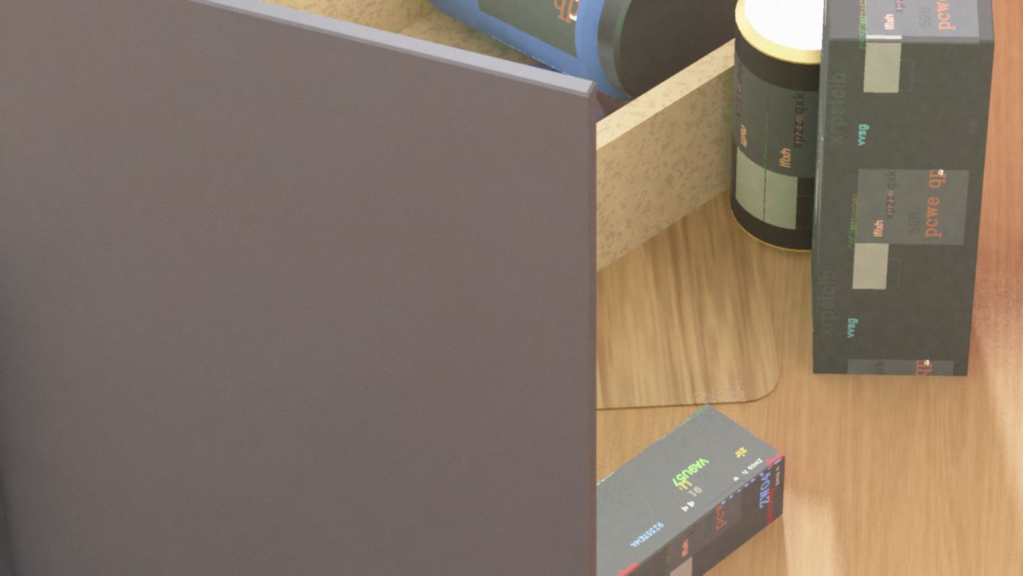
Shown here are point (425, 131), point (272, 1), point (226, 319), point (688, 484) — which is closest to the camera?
point (425, 131)

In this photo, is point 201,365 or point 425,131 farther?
point 201,365

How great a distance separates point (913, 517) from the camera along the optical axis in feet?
6.176

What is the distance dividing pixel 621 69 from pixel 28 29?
21.43 inches

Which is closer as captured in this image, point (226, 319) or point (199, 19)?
point (199, 19)

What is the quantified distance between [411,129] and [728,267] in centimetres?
56.0

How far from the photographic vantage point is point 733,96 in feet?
6.482

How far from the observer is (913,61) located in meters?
1.817

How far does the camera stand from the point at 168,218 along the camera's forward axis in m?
1.528

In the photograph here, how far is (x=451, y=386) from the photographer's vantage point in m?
1.531

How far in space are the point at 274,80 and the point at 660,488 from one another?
1.434 feet

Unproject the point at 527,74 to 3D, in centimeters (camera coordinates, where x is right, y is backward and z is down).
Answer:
(0.5, -142.1, -7.0)

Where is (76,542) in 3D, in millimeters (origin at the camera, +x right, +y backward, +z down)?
(-167, -1670, 98)

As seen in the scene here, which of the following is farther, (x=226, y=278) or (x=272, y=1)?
(x=272, y=1)

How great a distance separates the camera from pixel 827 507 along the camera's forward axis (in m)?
1.887

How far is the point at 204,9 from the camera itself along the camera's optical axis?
1.452m

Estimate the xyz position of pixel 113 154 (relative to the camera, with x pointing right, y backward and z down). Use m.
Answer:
(-0.138, -1.516, -0.046)

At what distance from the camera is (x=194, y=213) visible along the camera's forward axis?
1521 mm

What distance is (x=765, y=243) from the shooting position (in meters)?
2.000

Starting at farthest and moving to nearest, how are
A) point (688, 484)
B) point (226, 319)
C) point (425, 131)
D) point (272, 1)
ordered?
point (272, 1)
point (688, 484)
point (226, 319)
point (425, 131)

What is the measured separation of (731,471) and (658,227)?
0.192 m

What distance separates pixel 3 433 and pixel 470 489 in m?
0.194

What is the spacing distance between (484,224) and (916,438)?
1.614ft
